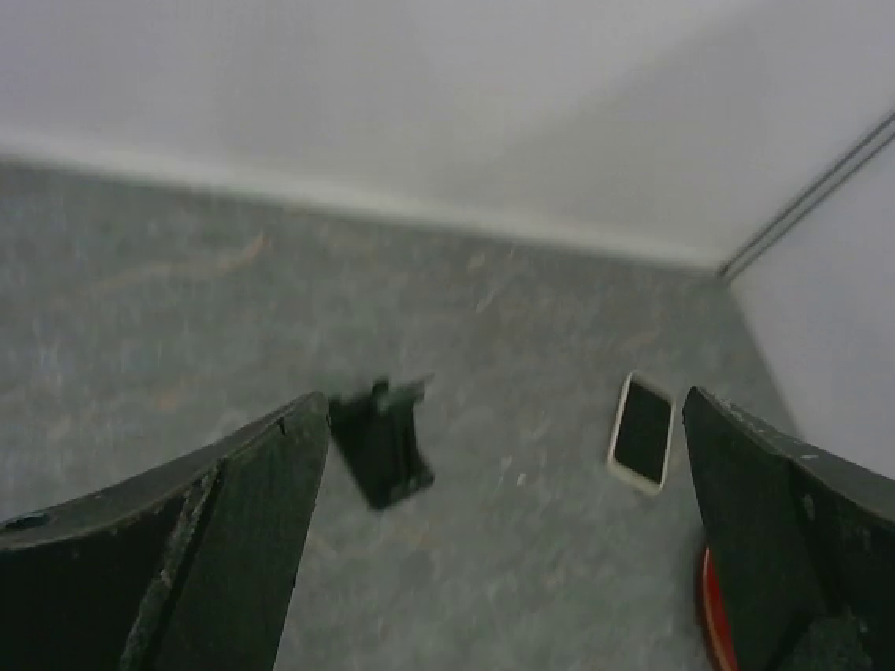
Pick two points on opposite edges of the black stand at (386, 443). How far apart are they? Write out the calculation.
Actual size ≈ 7.9 cm
Opposite edges: (337, 448), (417, 441)
Apparent size = √((417 - 337)² + (448 - 441)²) = 80 px
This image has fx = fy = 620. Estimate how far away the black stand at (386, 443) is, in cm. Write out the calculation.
Distance from the camera = focal length · actual size / apparent size = 620 · 7.9 / 80 = 61.2 cm
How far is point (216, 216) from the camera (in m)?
0.671
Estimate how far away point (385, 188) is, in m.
0.789
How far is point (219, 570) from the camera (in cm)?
9.4
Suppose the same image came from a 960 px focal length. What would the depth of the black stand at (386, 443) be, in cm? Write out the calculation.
Distance from the camera = focal length · actual size / apparent size = 960 · 7.9 / 80 = 94.8 cm
